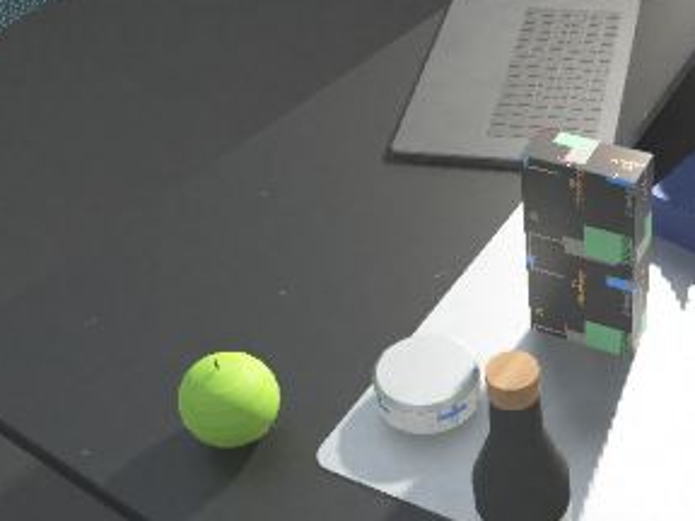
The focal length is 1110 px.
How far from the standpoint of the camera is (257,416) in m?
0.86

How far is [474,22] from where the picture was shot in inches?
52.13

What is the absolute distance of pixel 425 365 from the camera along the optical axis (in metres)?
0.88

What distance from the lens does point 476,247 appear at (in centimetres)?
103.9

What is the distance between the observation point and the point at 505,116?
1.17m

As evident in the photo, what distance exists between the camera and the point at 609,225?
82.0cm

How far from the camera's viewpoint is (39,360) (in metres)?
1.01

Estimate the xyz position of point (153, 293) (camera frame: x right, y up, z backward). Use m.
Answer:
(-0.169, -0.031, -1.058)

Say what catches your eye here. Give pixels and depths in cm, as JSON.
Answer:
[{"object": "laptop", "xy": [575, 51], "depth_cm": 125.0}, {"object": "can", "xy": [428, 384], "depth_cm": 86.7}]

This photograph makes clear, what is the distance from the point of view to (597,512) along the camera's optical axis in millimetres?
789

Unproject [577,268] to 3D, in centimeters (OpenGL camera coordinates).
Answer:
(18.2, -0.5, -86.7)
